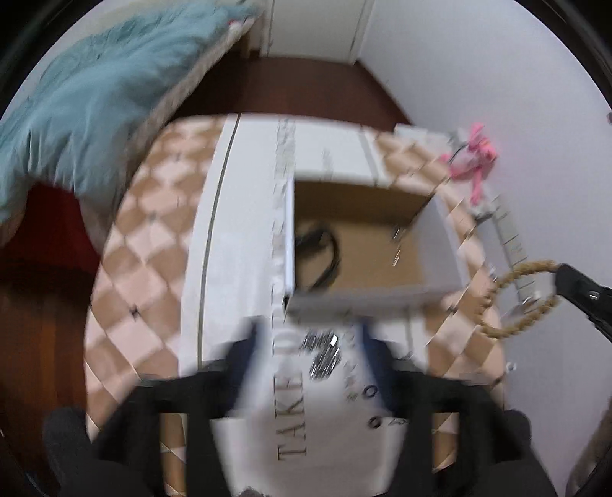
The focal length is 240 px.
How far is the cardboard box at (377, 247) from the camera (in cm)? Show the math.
Real span ≈ 14.2 cm
Edges: (377, 187), (377, 315)
Span in pixels = 315 − 187 = 128 px
Distance from the camera = focal length × real span / span in pixels = 240 × 14.2 / 128 = 26.6 cm
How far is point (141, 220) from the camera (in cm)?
24.7
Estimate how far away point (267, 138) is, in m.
0.340
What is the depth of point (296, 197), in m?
0.249
